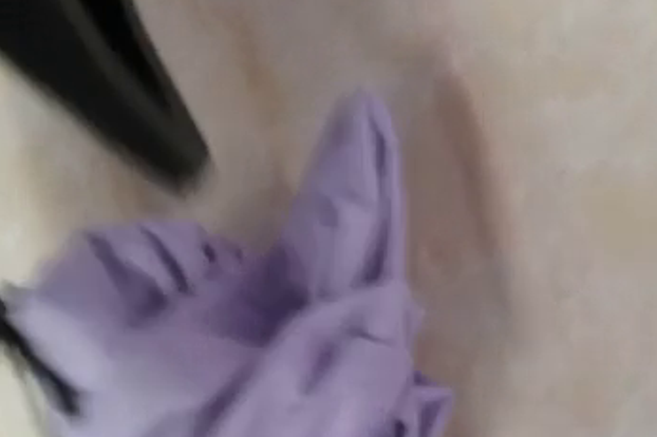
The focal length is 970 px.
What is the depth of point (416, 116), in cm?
29.8
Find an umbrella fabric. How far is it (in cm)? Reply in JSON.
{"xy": [266, 413], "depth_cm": 19.5}
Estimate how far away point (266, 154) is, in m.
0.294
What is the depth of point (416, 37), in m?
0.310
